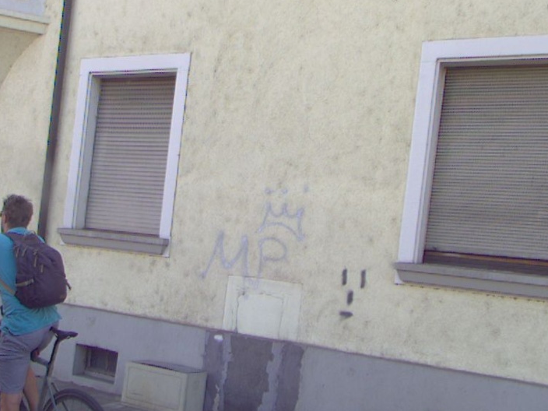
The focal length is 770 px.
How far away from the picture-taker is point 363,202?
7.18m

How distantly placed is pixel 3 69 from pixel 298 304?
16.0 ft

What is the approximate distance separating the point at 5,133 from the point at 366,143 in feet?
15.4

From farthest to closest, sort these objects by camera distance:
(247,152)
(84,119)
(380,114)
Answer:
(84,119) → (247,152) → (380,114)

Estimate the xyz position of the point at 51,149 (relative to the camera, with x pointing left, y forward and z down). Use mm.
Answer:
(2591, 8853, -627)

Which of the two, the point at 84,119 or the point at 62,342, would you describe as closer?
the point at 62,342

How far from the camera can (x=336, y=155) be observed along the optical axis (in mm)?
7344

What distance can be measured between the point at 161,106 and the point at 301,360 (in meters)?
3.20

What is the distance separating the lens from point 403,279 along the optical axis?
6811 mm

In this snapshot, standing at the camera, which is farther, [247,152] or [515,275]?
[247,152]

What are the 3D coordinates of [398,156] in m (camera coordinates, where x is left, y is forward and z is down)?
(-1.11, 7.07, -0.42)

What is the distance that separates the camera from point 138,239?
8084 millimetres

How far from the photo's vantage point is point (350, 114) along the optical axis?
733 cm

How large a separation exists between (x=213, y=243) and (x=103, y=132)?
2.08 meters

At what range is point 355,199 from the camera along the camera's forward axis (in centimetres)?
721

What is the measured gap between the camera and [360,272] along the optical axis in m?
7.11

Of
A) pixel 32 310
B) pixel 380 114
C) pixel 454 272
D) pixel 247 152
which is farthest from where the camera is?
pixel 247 152

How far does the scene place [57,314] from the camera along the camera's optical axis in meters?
5.00

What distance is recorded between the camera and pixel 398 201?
7.02 m

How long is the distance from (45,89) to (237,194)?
3026 millimetres

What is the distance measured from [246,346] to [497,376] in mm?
2335

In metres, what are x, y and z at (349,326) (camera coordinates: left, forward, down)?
(-0.68, 7.07, 1.07)
